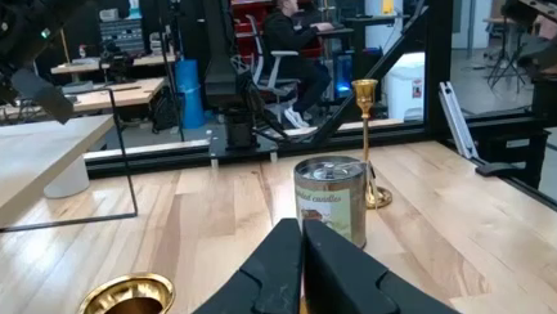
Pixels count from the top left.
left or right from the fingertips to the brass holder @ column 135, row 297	left
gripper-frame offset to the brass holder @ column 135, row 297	left by 4.7 inches, down by 6.7 inches, forward by 7.8 inches
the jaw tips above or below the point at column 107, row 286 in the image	above
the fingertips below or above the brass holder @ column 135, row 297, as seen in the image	above
